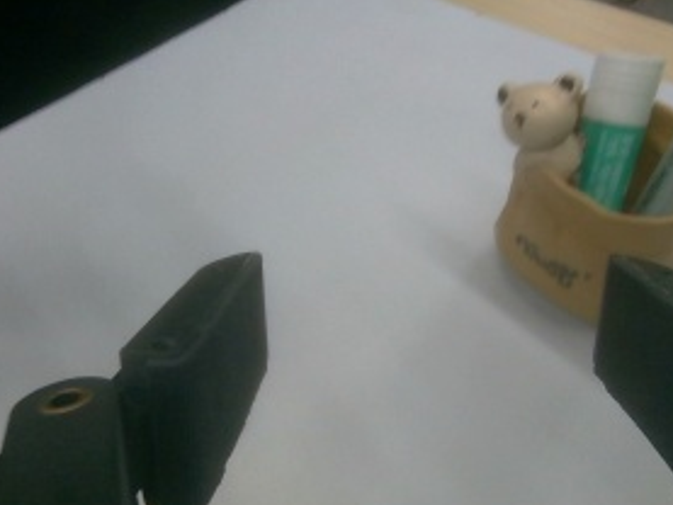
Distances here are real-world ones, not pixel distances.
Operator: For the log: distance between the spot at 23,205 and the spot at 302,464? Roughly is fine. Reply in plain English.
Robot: The direct distance between the spot at 23,205 and the spot at 302,464 works out to 27cm.
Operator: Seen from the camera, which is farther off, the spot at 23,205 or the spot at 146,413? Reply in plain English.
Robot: Comparing the spot at 146,413 and the spot at 23,205, the more distant object is the spot at 23,205.
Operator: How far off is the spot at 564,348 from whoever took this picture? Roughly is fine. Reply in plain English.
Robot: The picture puts the spot at 564,348 at a depth of 23cm.
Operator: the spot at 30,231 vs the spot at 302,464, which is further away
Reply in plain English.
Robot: Between the spot at 302,464 and the spot at 30,231, the one that lies farther from the camera is the spot at 30,231.
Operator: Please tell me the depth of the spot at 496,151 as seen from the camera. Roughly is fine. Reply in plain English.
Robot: The estimated depth of the spot at 496,151 from the camera is 31cm.
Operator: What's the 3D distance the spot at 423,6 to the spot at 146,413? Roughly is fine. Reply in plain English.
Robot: From the spot at 423,6 to the spot at 146,413 it is 44cm.
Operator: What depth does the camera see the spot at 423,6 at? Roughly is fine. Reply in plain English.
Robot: The spot at 423,6 has a depth from the camera of 43cm.
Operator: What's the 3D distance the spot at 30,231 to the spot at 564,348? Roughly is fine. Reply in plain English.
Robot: Taking depth into account, the spot at 30,231 and the spot at 564,348 are 32cm apart.
